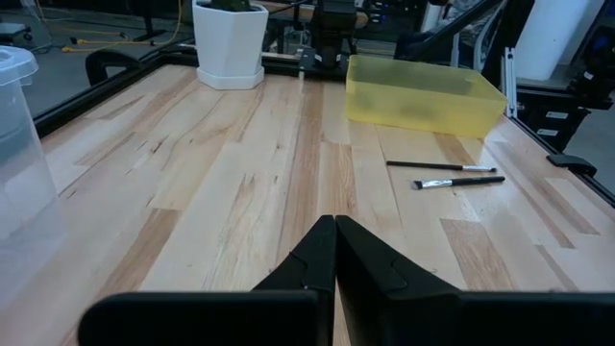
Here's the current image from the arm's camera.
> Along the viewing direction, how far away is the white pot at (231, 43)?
Approx. 54.6 centimeters
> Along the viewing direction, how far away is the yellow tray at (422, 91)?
Approx. 47.7 centimeters
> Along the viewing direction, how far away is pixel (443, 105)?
Approx. 48.5 centimeters
